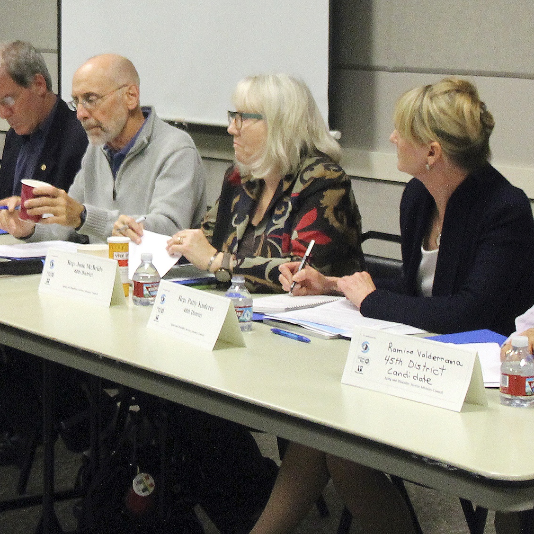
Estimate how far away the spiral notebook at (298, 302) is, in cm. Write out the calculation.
Opposite edges: (254, 311), (344, 297)
Actual size ≈ 22.2 cm
Size in the image = √((344 − 254)² + (311 − 297)²) = 91 px
Focal length ≈ 970 px
Depth = focal length × actual size ÷ size in the image = 970 × 22.2 ÷ 91 = 236.6 cm
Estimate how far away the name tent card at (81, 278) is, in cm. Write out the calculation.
Opposite edges: (41, 273), (122, 291)
Actual size ≈ 20.7 cm
Size in the image = √((122 − 41)² + (291 − 273)²) = 83 px
Depth = focal length × actual size ÷ size in the image = 970 × 20.7 ÷ 83 = 241.9 cm
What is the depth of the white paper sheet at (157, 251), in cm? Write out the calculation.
Opposite edges: (129, 255), (180, 255)
Actual size ≈ 13.7 cm
Size in the image = 180 − 129 = 51 px
Depth = focal length × actual size ÷ size in the image = 970 × 13.7 ÷ 51 = 260.6 cm
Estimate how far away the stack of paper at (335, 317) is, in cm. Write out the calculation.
Opposite edges: (265, 313), (424, 331)
Actual size ≈ 36.1 cm
Size in the image = √((424 − 265)² + (331 − 313)²) = 160 px
Depth = focal length × actual size ÷ size in the image = 970 × 36.1 ÷ 160 = 218.9 cm
